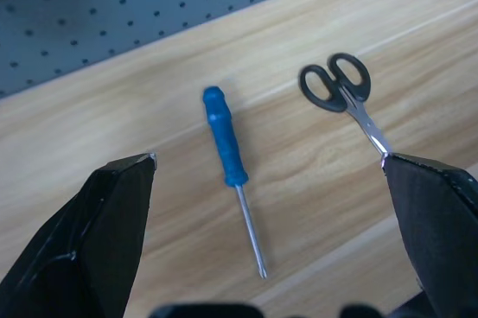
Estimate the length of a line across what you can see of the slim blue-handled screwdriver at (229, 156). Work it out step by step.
Actual size ≈ 15.5 cm
Opposite edges: (210, 87), (264, 278)
Size in pixels = √((264 - 210)² + (278 - 87)²) = 198 px
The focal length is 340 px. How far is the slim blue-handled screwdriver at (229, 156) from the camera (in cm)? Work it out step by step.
Distance from the camera = focal length × actual size / size in pixels = 340 × 15.5 / 198 = 26.6 cm
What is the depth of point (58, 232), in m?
0.06
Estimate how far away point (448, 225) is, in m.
0.07
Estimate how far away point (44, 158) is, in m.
0.29
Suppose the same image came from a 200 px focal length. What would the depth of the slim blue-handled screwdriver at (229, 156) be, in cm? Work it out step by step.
Distance from the camera = focal length × actual size / size in pixels = 200 × 15.5 / 198 = 15.7 cm
